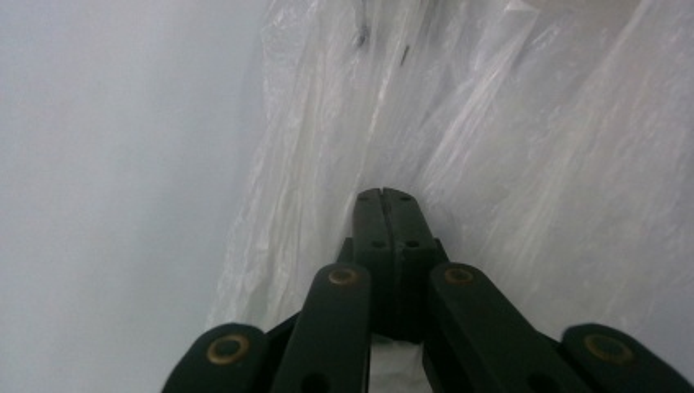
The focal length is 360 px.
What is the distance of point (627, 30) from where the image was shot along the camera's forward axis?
0.092 m

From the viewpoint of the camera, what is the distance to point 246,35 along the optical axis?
0.437ft

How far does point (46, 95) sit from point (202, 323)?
119mm

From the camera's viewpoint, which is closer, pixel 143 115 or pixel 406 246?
pixel 406 246

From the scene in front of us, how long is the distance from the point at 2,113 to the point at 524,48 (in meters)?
0.207

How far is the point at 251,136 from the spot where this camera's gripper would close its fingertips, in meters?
0.053

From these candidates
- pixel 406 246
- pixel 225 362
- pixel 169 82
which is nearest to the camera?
pixel 225 362

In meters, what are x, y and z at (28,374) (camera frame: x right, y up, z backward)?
(-0.127, -0.071, -0.141)

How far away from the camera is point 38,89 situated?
152 millimetres

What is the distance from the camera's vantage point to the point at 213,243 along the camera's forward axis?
128mm

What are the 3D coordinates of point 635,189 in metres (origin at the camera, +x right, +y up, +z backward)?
(0.074, 0.002, -0.090)

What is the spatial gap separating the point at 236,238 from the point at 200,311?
35 mm

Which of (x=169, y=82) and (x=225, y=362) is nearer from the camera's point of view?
(x=225, y=362)

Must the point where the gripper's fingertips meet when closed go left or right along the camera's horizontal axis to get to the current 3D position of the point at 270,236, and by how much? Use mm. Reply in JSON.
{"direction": "left", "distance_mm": 33}

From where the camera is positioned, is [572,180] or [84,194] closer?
[572,180]

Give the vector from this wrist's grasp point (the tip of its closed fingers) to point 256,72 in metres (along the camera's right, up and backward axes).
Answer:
(-0.042, 0.052, -0.013)

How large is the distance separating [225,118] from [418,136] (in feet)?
0.238

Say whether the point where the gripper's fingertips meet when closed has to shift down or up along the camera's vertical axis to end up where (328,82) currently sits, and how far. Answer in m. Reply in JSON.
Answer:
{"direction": "up", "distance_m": 0.043}

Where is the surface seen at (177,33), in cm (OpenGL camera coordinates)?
(-6.7, 6.5, -14.0)

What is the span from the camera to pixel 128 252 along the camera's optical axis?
13.6 cm

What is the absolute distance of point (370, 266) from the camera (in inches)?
3.17

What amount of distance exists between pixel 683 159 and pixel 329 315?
0.305 feet

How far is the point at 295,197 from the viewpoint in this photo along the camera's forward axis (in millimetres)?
112

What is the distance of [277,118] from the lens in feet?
0.370

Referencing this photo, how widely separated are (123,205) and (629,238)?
167mm

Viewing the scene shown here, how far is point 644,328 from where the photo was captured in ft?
0.283

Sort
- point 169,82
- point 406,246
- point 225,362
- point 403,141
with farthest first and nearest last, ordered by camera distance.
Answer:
1. point 169,82
2. point 403,141
3. point 406,246
4. point 225,362
